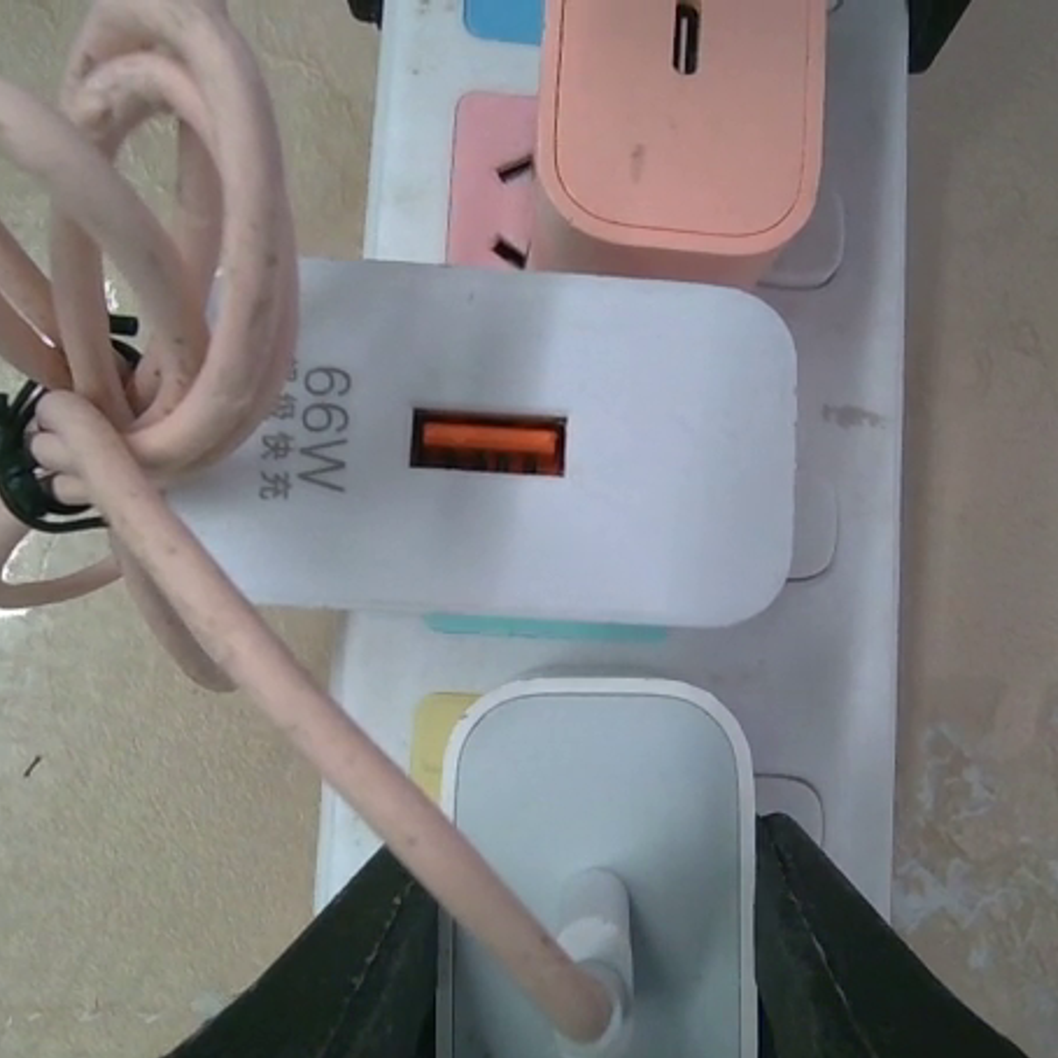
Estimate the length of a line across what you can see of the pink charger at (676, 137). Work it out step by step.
True span: about 2.8 cm
Edge pixels: (536, 130), (820, 145)
Apparent span = sqrt((820 - 536)^2 + (145 - 130)^2) = 284 px
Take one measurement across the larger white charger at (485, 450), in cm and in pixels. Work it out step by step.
True span: about 3.0 cm
Edge pixels: (476, 614), (495, 272)
Apparent span = sqrt((495 - 476)^2 + (614 - 272)^2) = 343 px
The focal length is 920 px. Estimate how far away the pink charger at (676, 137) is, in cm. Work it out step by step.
Distance from the camera = focal length * true span / apparent span = 920 * 2.8 / 284 = 9.1 cm
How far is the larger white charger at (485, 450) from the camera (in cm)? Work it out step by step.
Distance from the camera = focal length * true span / apparent span = 920 * 3.0 / 343 = 8.0 cm
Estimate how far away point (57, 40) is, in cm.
17.5
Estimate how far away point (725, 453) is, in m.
0.080
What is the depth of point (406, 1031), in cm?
7.6
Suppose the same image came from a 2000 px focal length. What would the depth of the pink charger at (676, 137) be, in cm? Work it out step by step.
Distance from the camera = focal length * true span / apparent span = 2000 * 2.8 / 284 = 19.7 cm
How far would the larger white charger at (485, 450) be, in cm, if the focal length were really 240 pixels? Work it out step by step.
Distance from the camera = focal length * true span / apparent span = 240 * 3.0 / 343 = 2.1 cm
